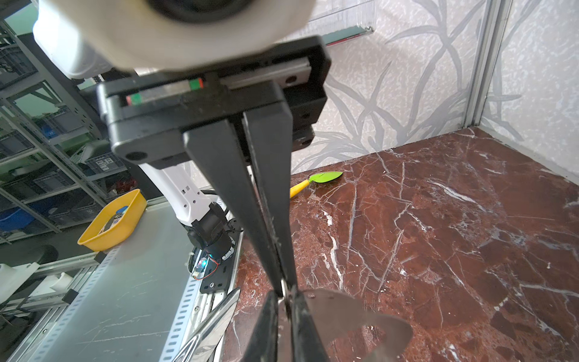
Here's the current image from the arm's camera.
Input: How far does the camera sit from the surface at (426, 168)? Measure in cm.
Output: The depth is 54 centimeters.
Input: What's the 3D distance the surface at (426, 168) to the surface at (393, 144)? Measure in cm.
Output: Approximately 19 centimeters.
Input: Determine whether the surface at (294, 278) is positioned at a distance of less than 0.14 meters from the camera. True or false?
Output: True.
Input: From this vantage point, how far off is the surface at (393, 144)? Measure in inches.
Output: Looks like 28 inches.
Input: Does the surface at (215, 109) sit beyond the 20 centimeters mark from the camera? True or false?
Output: False.
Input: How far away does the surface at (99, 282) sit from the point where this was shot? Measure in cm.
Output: About 60 centimeters from the camera.
